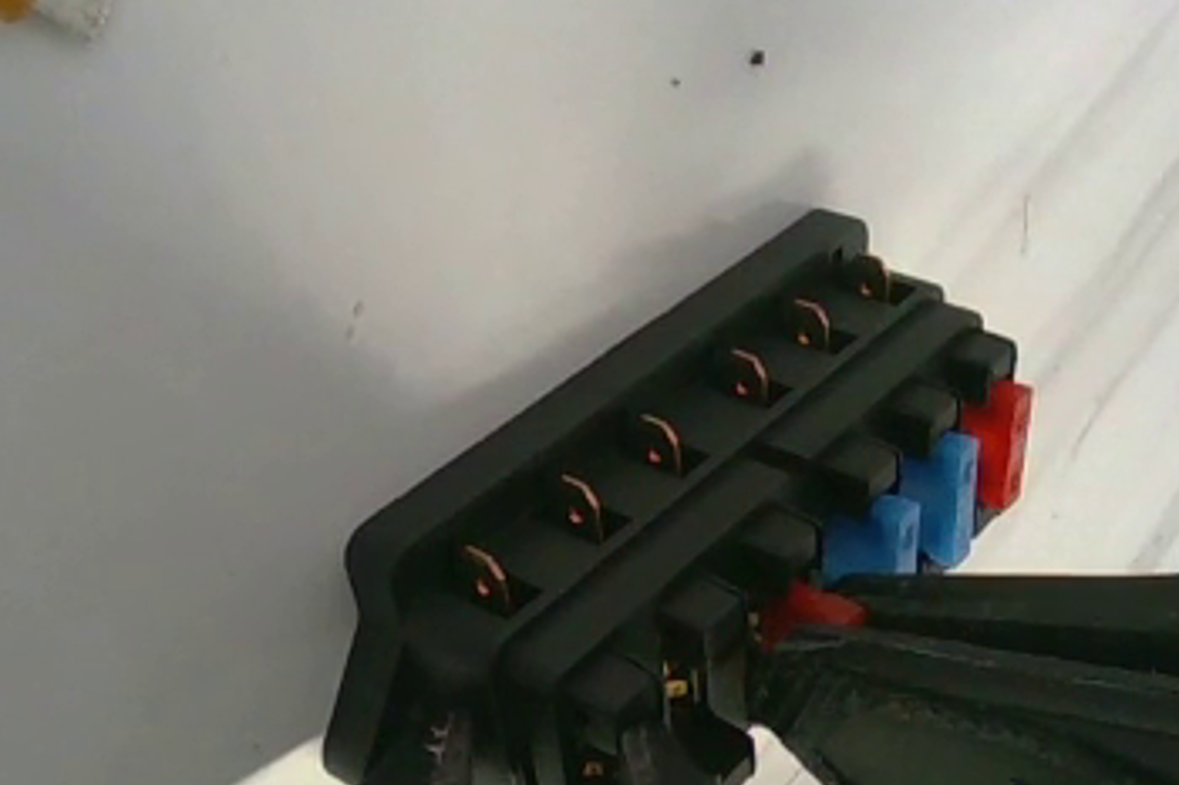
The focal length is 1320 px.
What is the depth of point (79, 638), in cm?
12.3
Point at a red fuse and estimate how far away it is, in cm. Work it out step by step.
Position in the image: (998, 426)
Edges: (986, 503), (999, 382)
Size in pixels = sqrt((999 - 986)^2 + (503 - 382)^2) = 122 px
Real size ≈ 1.8 cm
Depth = focal length * real size / size in pixels = 1320 * 1.8 / 122 = 19.5 cm
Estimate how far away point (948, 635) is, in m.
0.147
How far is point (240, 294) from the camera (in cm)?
12.3
